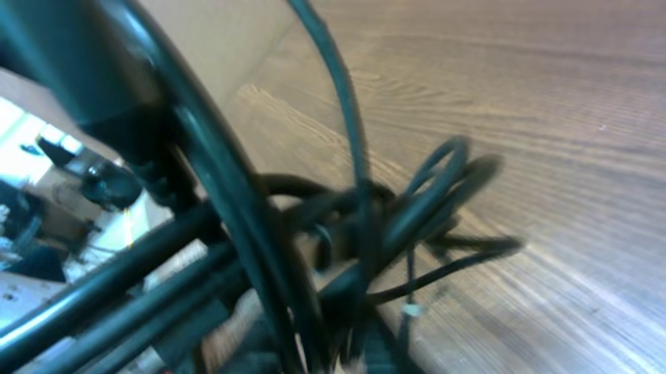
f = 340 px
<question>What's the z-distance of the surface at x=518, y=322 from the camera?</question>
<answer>About 27.4 cm.</answer>
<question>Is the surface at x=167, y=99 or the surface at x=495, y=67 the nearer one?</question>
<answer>The surface at x=167, y=99.</answer>
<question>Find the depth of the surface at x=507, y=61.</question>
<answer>About 42.1 cm.</answer>
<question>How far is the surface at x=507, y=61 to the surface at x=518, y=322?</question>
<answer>About 31.3 cm.</answer>
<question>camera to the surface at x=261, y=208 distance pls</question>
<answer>About 7.0 cm.</answer>
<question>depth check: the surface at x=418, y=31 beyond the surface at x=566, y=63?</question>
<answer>Yes.</answer>
